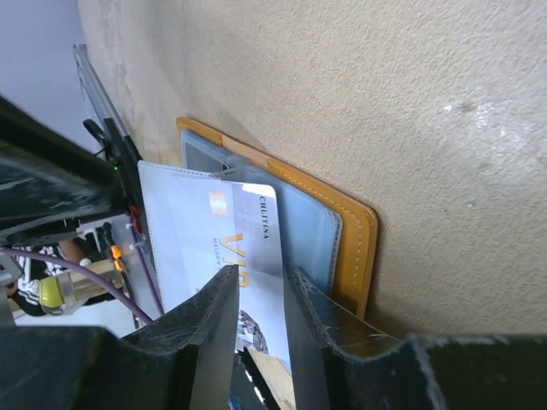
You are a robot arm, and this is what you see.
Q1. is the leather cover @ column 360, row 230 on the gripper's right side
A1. Yes

